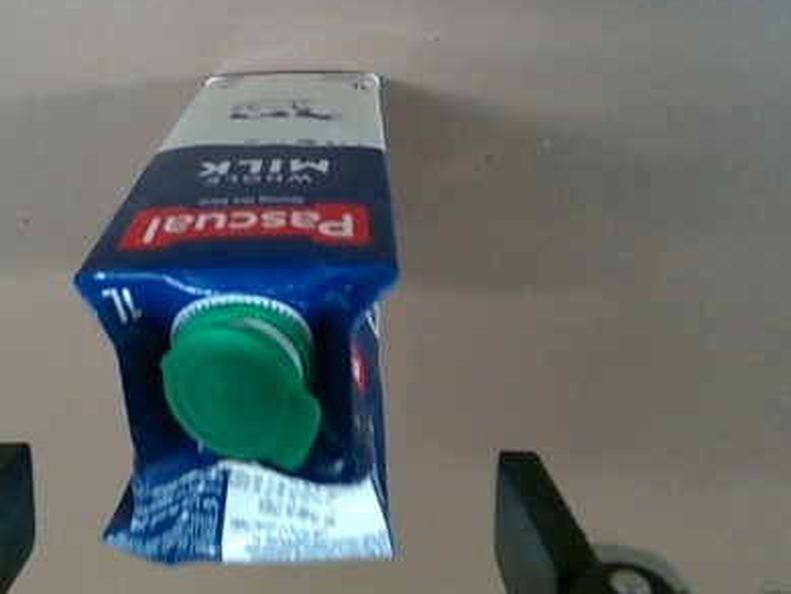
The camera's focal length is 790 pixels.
(1) how wide the green cap is? No need to be exact. Tell me briefly.
Solution: Roughly 3 centimeters.
(2) How far is the green cap from where the picture was taken? No need to be exact. Tell me briefly.
Solution: Close to 16 centimeters.
